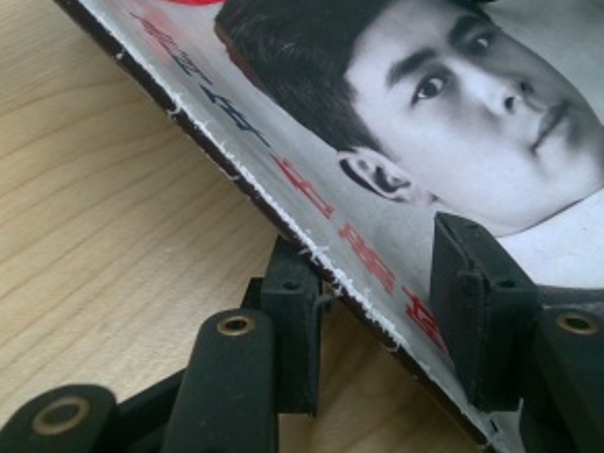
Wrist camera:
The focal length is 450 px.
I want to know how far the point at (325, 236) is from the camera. 8.7 centimeters
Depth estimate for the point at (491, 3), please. 18.3 centimeters
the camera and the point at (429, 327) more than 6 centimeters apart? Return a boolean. true
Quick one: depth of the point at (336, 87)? 15.3 centimeters
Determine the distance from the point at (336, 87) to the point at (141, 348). 10.1 centimeters
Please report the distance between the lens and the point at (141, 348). 11.5 centimeters
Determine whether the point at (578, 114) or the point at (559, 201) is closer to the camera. the point at (559, 201)
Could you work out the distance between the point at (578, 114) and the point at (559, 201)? 4.5 centimeters
